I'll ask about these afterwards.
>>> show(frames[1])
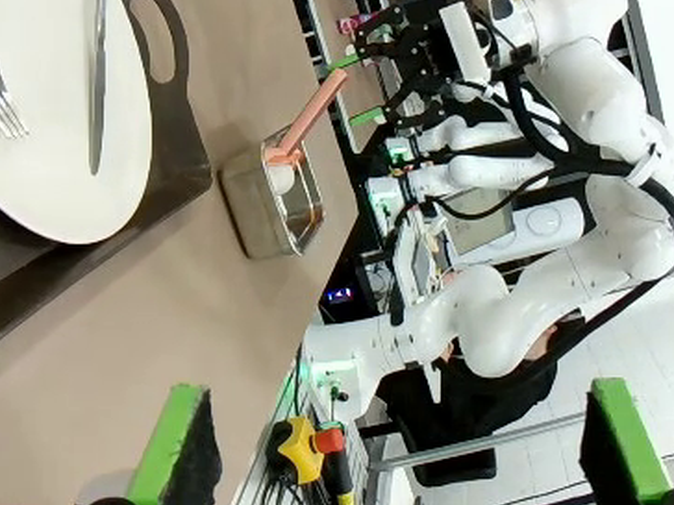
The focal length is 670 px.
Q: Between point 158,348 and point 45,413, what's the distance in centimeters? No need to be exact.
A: 14
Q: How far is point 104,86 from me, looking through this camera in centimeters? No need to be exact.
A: 45
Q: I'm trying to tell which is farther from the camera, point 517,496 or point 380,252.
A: point 517,496
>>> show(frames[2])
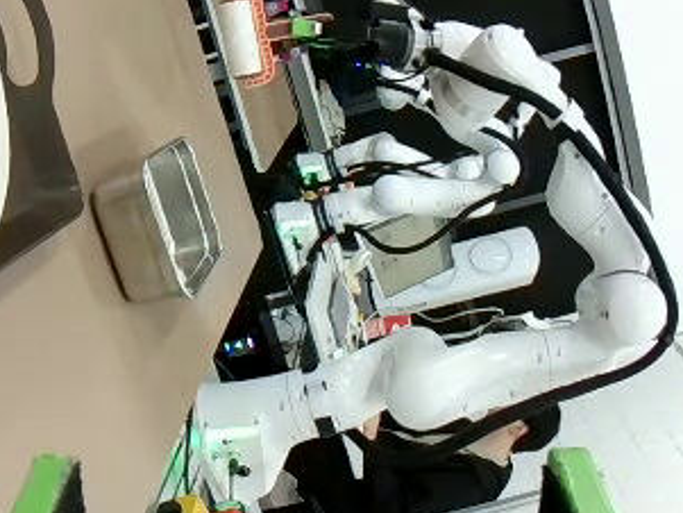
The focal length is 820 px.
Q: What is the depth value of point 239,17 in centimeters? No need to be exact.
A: 106
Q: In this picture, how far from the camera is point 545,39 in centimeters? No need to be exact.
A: 473
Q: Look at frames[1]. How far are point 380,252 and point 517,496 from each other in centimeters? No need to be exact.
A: 169
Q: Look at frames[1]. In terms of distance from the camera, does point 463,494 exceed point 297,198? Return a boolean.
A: true
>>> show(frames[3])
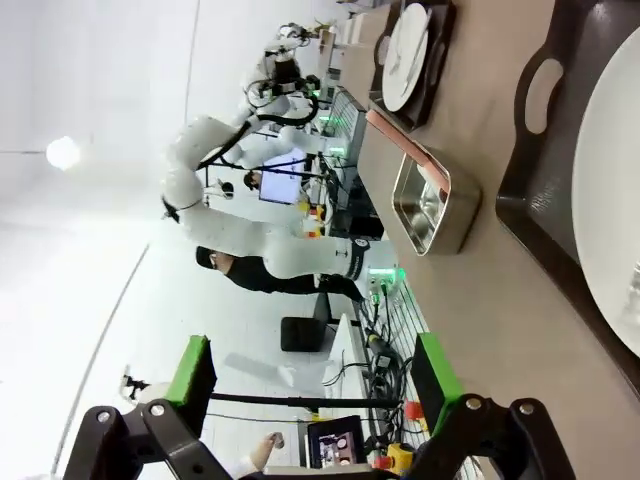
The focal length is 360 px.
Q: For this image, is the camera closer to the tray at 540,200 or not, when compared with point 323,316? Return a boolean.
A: true
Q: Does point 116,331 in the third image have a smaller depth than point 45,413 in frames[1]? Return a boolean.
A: false
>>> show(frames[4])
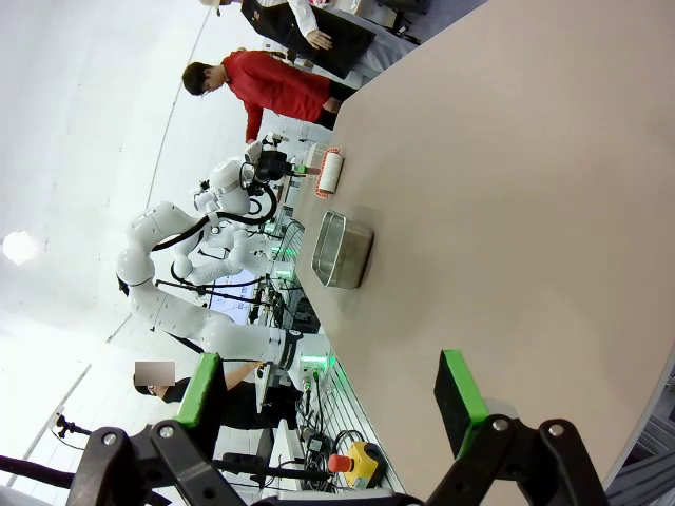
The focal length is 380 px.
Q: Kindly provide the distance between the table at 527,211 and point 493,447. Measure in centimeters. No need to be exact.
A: 27
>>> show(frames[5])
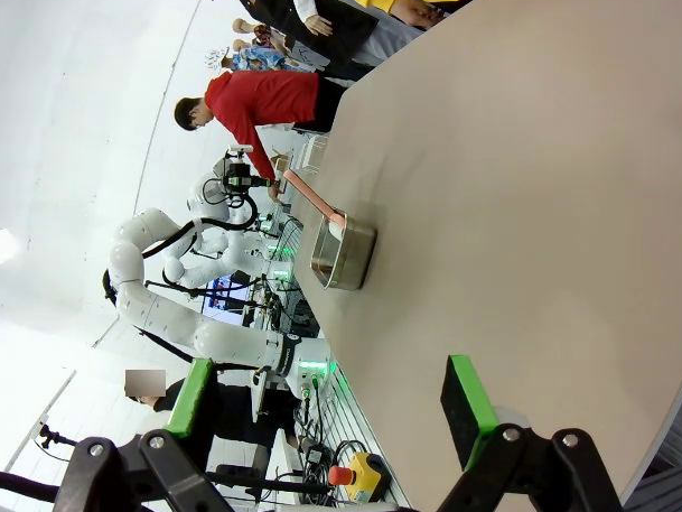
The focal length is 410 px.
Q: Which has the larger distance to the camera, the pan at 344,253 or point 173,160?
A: point 173,160
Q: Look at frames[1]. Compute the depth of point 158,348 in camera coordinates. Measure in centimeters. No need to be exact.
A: 48
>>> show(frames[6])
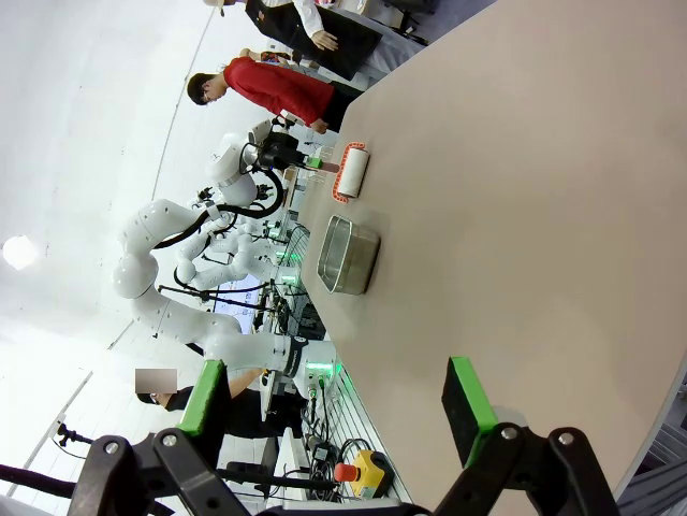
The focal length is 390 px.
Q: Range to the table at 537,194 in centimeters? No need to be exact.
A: 31
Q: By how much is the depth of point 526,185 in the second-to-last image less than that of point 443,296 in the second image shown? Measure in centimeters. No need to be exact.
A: 410
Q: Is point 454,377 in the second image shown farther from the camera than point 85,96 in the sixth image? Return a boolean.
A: false
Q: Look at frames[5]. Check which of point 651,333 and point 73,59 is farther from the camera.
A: point 73,59
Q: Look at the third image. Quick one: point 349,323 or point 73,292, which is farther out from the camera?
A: point 73,292
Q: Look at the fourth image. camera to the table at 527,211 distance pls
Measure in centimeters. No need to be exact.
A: 30
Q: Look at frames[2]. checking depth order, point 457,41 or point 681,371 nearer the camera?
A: point 457,41
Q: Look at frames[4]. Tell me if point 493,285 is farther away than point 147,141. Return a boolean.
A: false
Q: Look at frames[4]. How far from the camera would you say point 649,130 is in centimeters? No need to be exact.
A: 19
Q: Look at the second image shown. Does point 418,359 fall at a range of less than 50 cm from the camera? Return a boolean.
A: false
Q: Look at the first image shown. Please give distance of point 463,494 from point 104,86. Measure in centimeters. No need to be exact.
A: 326
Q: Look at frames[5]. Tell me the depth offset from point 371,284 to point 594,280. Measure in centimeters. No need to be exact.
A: -38
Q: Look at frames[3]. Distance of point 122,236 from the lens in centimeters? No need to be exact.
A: 396
